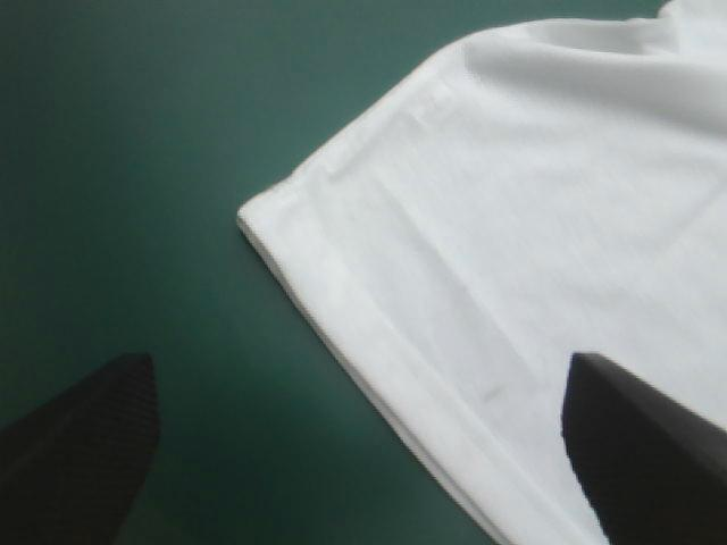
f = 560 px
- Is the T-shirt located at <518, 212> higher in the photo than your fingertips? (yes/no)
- Yes
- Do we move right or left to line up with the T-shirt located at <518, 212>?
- Right
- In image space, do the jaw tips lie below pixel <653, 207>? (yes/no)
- Yes
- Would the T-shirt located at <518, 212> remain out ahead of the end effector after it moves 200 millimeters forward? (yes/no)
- No
